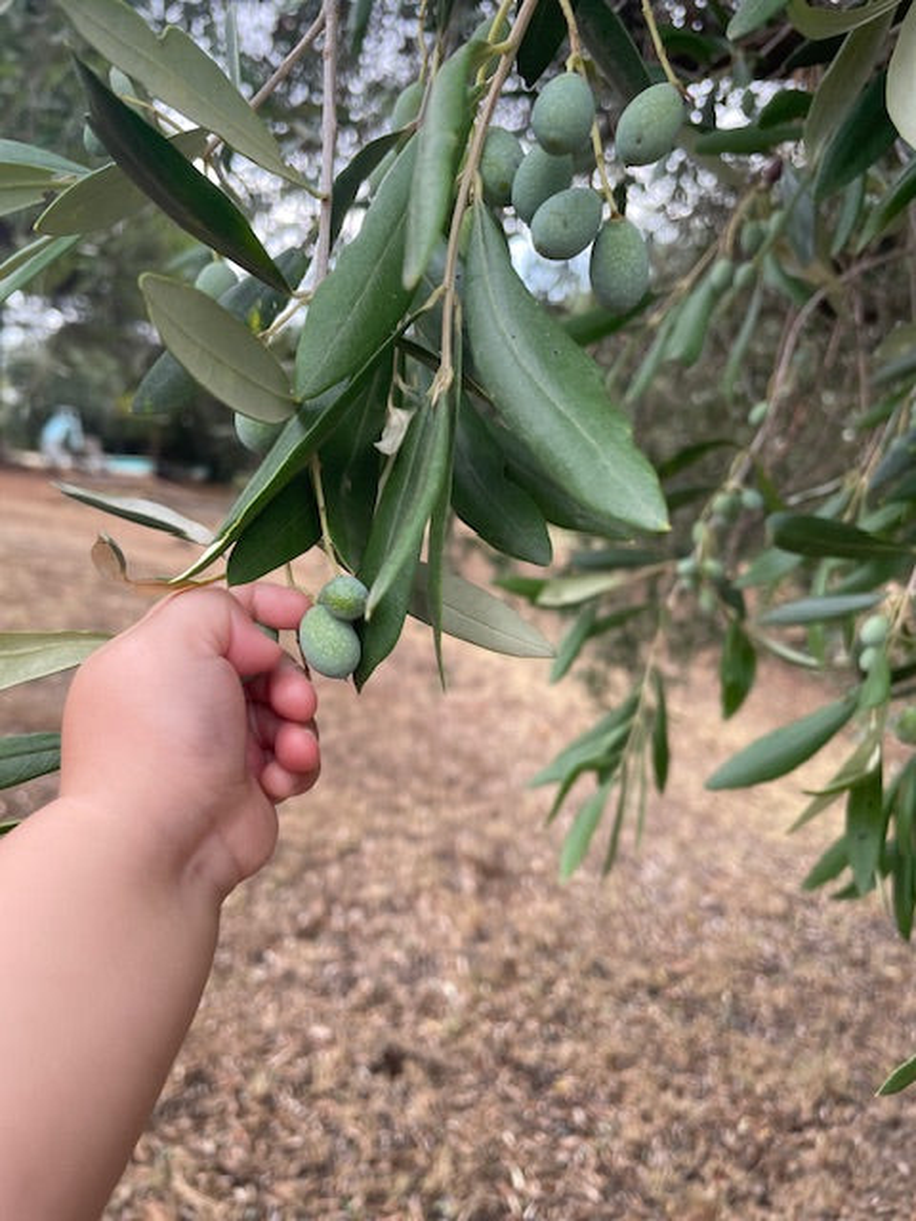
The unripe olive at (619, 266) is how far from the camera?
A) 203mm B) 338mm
B

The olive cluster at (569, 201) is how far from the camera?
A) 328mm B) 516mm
A

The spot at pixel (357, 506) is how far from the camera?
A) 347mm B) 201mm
A

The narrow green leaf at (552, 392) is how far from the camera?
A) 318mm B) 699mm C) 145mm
A

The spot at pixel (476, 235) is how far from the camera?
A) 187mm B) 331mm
B

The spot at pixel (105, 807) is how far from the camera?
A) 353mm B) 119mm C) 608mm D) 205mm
A

